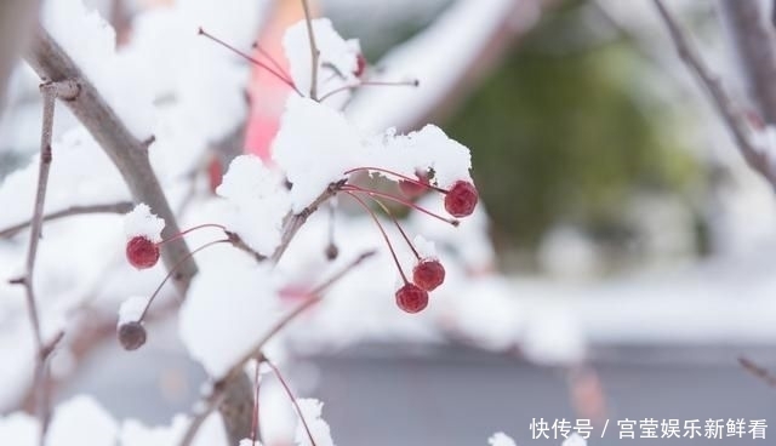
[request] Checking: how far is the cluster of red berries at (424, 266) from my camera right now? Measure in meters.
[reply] 0.469 meters.
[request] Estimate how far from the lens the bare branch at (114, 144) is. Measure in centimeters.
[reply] 46.8 centimeters.
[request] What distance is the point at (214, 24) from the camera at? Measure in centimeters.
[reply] 62.1 centimeters.
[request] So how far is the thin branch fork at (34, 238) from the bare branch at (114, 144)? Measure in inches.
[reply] 3.2 inches.
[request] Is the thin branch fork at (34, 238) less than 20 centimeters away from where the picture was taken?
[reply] No.
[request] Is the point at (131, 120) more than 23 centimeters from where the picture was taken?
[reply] Yes.
